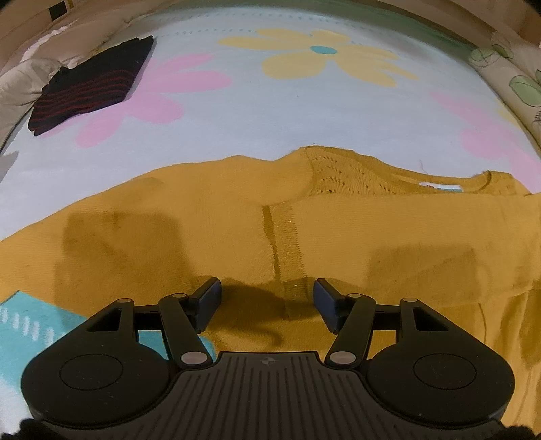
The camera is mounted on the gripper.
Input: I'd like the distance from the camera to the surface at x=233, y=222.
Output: roughly 16.0 cm
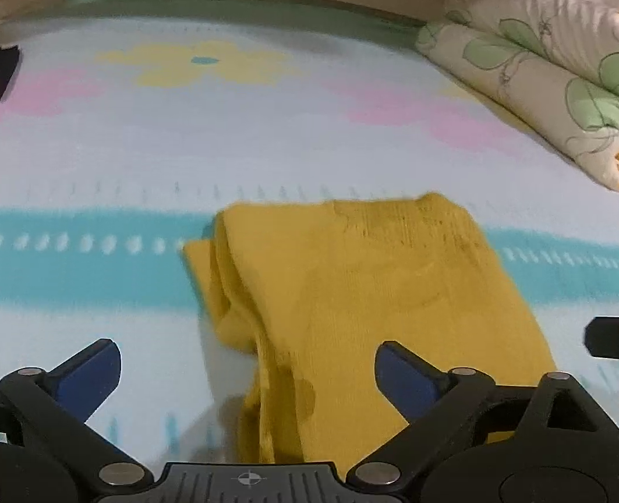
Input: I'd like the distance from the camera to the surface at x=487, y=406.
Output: roughly 8.8 cm
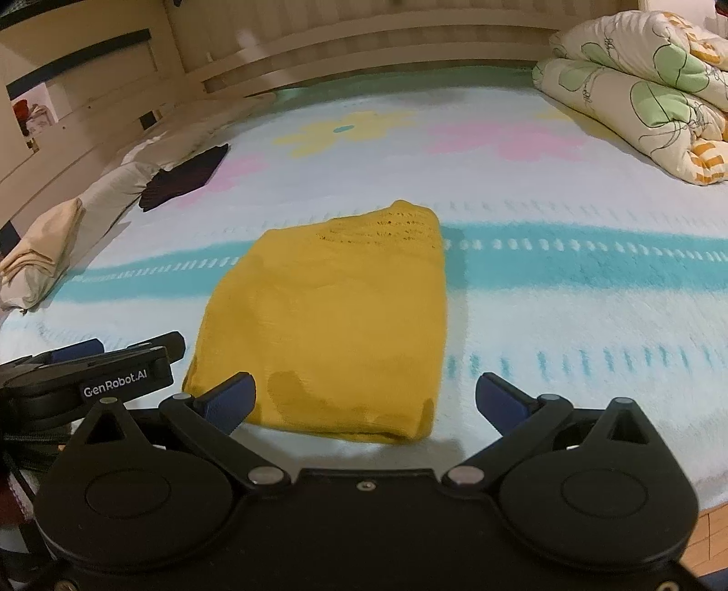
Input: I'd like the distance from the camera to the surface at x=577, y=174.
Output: roughly 37.5 cm
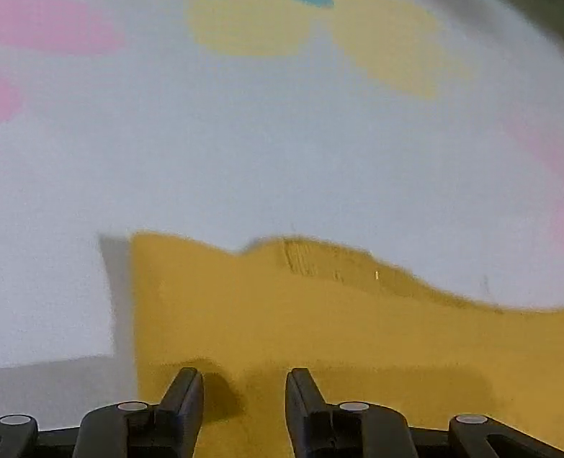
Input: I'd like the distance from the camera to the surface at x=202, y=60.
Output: roughly 27.8 cm
